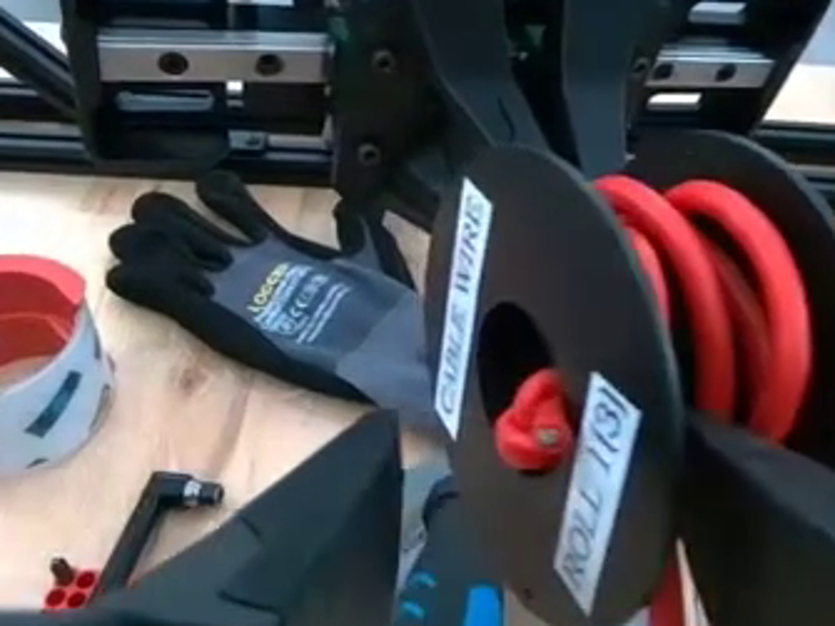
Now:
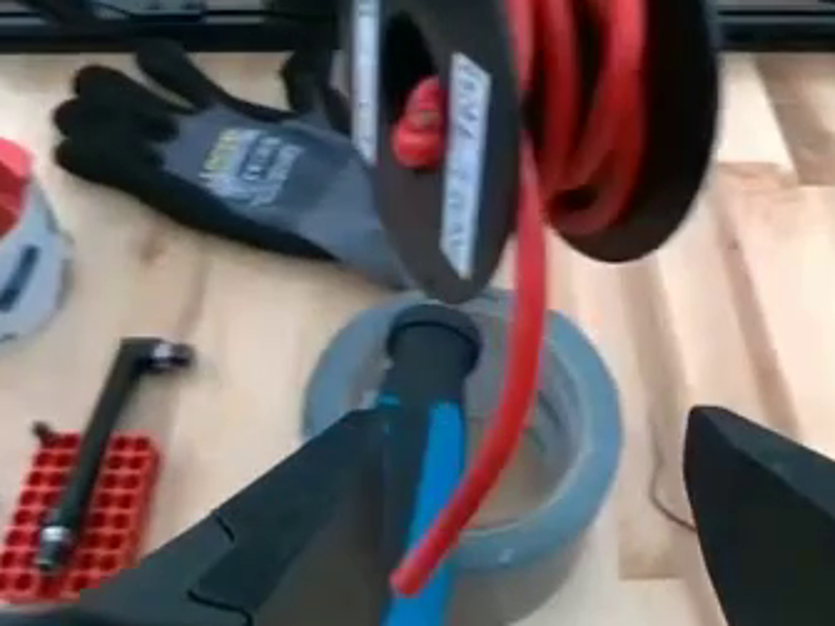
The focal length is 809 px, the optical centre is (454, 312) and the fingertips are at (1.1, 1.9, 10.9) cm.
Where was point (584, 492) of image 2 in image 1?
out of view
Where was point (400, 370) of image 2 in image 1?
[436, 546]
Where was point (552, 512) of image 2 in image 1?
out of view
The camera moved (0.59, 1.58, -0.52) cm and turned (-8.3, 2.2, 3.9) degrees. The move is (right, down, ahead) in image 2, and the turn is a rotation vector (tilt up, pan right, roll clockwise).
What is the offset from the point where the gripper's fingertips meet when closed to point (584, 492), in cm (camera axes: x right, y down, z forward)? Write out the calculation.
Match in image 1: out of view, so can't triangulate
Depth by eye ≈ 24.8 cm
Right of the camera = (x − centre x) × depth ÷ focal length = (584 − 454) × 24.8 ÷ 809 = 4.0 cm
Down from the camera = (y − centre y) × depth ÷ focal length = (492 − 312) × 24.8 ÷ 809 = 5.5 cm
From the fingertips = (right, down, depth) − fingertips = (4.0, 5.5, 24.8) − (1.1, 1.9, 10.9) = (2.9, 3.6, 13.9) cm
Is that point where the fingertips would close? no
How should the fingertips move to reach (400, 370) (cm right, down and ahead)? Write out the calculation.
Match in image 1: (436, 546)
Lens distortion: small
Without the rotation = (436, 546) rotated by (8.3, -2.2, -3.9) degrees = (417, 425)
Disparity in y = 425 − 370 = 55 px
Pixels from centre = 425 − 312 = 113 px
Depth = (focal length × move down − pixels from centre × move ahead) ÷ disparity = (809 × 1.58 − 113 × (-0.52)) ÷ 55 = (1278.22 − (-58.76)) ÷ 55 = 1336.98 ÷ 55 = 24.3 cm
Right of the camera = (x − centre x) × depth ÷ focal length = (400 − 454) × 24.3 ÷ 809 = -1.6 cm
Down from the camera = (y − centre y) × depth ÷ focal length = (370 − 312) × 24.3 ÷ 809 = 1.7 cm
From the fingertips = (right, down, depth) − fingertips = (-1.6, 1.7, 24.3) − (1.1, 1.9, 10.9) = (-2.7, -0.2, 13.4) cm
Is that point where the fingertips would close? no
